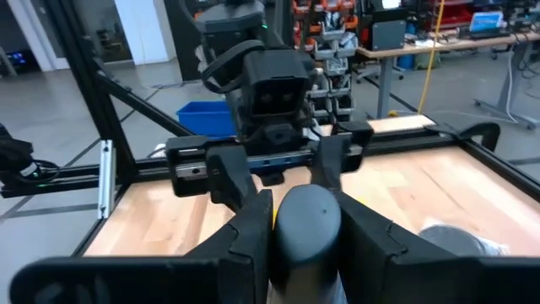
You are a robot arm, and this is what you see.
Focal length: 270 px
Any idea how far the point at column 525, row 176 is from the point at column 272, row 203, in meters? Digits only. 0.557
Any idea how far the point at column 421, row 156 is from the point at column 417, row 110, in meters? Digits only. 2.594
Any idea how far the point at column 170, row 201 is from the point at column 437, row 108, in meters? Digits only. 3.057
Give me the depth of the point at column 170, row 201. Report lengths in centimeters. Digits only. 51.9
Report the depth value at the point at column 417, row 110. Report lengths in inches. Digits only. 110.9
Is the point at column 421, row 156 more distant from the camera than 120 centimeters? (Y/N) N
